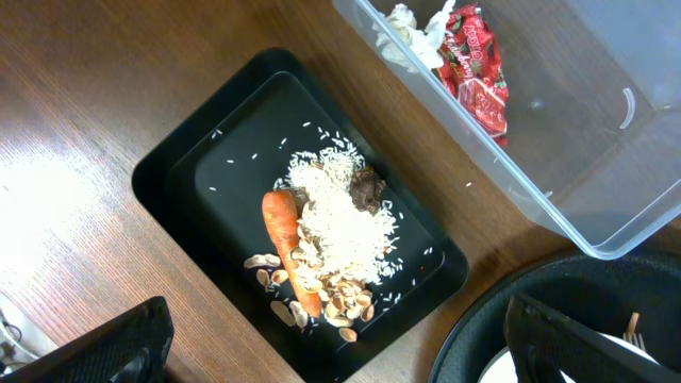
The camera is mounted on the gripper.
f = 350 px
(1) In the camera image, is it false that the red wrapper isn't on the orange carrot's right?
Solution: yes
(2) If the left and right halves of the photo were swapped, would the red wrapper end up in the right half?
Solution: no
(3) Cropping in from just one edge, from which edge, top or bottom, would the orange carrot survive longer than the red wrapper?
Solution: top
